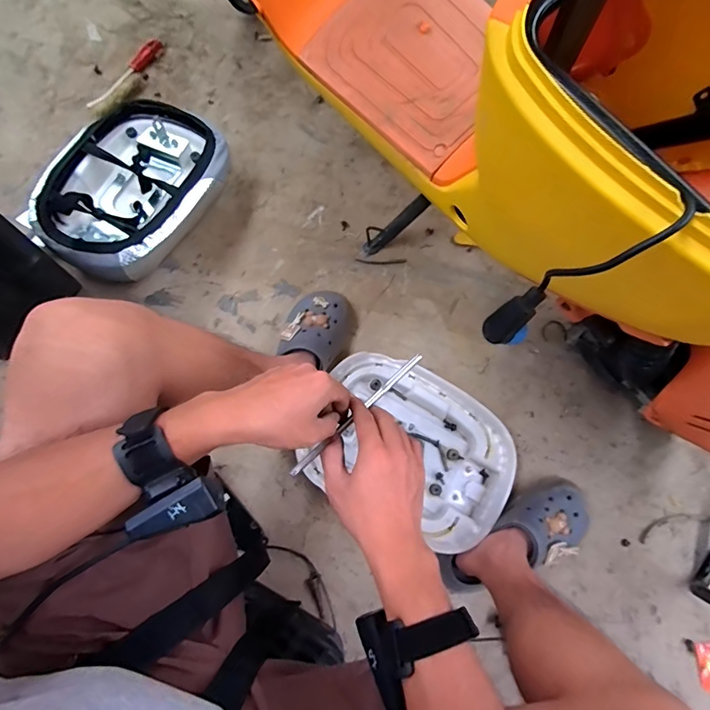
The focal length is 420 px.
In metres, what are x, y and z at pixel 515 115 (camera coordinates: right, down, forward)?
(0.134, -0.201, 0.351)

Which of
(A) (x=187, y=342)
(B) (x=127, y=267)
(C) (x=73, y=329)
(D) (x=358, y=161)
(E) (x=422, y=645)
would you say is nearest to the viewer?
(E) (x=422, y=645)

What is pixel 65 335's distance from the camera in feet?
1.112

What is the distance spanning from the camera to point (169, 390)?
437 millimetres

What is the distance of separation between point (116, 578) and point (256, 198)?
72.3 cm

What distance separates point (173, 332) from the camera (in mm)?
434

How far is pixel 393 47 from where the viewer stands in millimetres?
672

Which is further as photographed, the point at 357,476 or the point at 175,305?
the point at 175,305

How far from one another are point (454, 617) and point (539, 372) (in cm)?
58.0

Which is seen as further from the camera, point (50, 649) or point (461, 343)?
point (461, 343)

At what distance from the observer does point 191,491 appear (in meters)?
0.323

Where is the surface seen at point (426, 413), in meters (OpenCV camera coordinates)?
(0.130, 0.106, 0.763)

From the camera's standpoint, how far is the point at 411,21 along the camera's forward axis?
0.669 metres

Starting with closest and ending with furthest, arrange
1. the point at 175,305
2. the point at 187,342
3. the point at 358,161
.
1. the point at 187,342
2. the point at 175,305
3. the point at 358,161

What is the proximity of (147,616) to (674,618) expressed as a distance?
80.2 centimetres

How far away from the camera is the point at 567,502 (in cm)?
68.0

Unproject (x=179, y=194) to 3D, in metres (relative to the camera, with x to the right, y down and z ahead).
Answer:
(-0.304, -0.278, 0.729)

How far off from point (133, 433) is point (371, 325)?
55.0cm

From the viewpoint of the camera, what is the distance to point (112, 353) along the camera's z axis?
1.181 ft

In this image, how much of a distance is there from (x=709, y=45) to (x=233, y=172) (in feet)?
2.552

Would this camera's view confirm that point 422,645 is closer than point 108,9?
Yes

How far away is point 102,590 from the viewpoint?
35.6 centimetres

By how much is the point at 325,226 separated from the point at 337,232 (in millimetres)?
29
